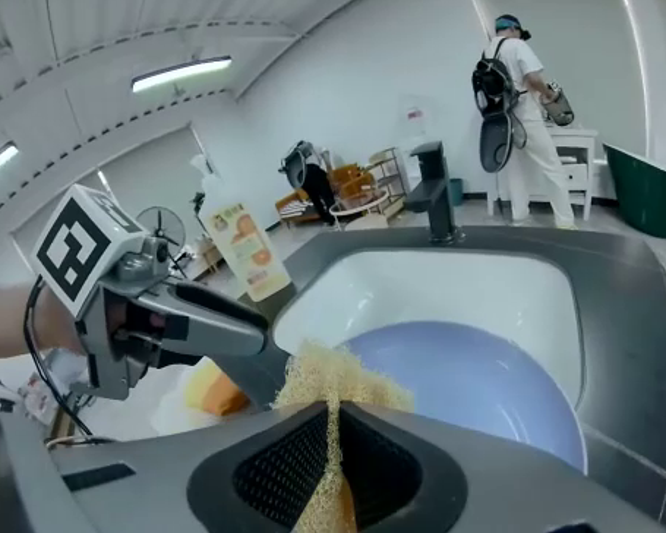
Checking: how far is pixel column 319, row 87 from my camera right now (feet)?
8.4 feet
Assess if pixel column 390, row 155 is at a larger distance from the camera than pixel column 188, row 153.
no
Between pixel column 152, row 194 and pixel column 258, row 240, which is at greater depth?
pixel column 152, row 194
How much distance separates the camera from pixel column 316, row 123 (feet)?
9.6 feet
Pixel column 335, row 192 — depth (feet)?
9.4 feet
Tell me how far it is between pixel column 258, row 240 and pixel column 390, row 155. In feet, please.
8.8 feet
